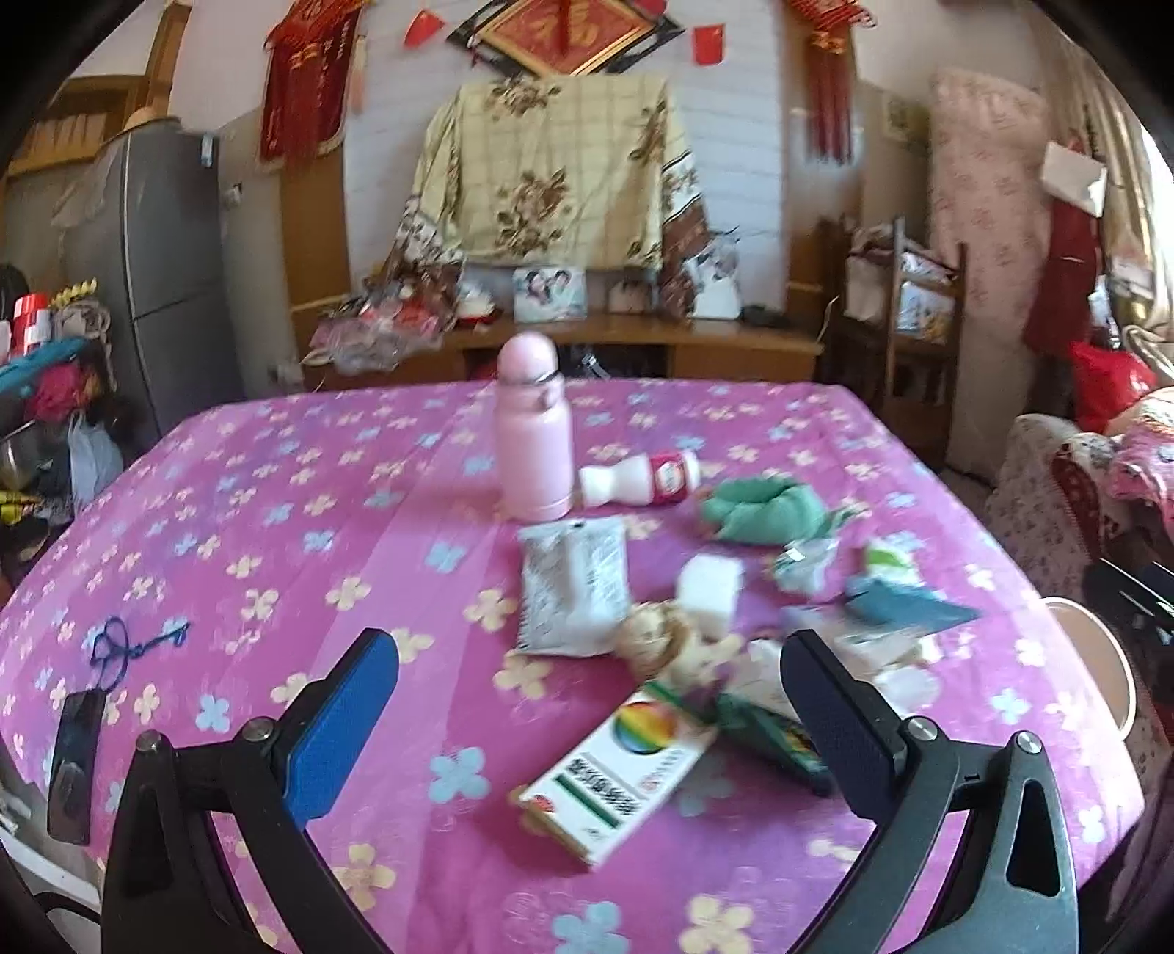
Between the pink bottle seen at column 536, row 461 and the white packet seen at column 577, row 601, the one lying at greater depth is the pink bottle.
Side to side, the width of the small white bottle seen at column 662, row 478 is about 1.9 inches.
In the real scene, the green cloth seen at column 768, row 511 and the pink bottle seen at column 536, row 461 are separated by 8.0 inches, point to point.
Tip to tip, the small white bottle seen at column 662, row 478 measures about 4.4 inches.
